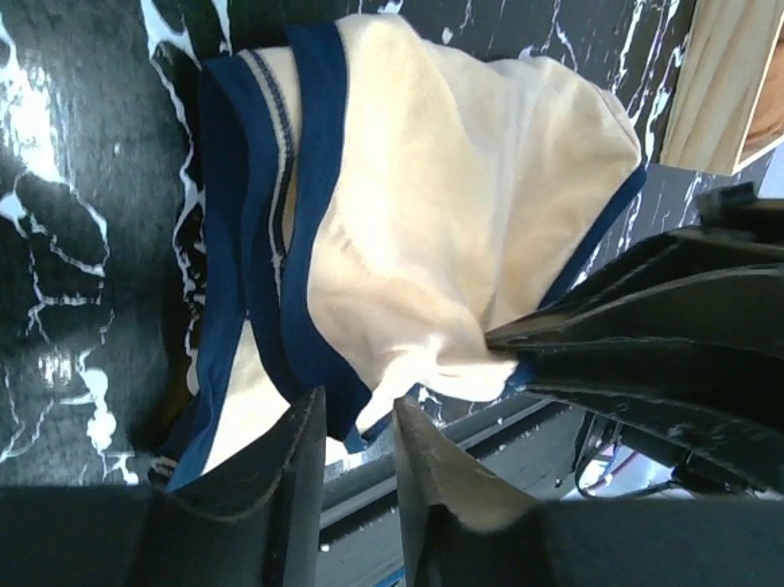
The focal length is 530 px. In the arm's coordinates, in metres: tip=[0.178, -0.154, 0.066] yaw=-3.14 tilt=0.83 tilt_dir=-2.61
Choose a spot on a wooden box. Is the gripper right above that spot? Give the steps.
Wooden box: pixel (733, 32)
Spot straight below the gripper: (333, 378)
Offset right in the picture ≈ 0.339 m
Offset up in the picture ≈ 0.103 m
Picture right, in the arm's axes = (cos(yaw), sin(yaw)) = (cos(-3.14), sin(-3.14)) = (-1.000, -0.002)
Picture up, in the arm's axes = (-sin(yaw), cos(yaw)) = (0.002, -1.000)
Move = offset right × picture right + offset up × picture up = 0.339 × (-1.000, -0.002) + 0.103 × (0.002, -1.000) = (-0.339, -0.104) m
Goal = tip + move = (0.178, -0.154) + (-0.339, -0.104) = (-0.161, -0.258) m
Distance to move = √((-0.339)² + (-0.104)²) = 0.355 m
Lined up (within 0.02 m)? 0.355 ≥ 0.02, so no
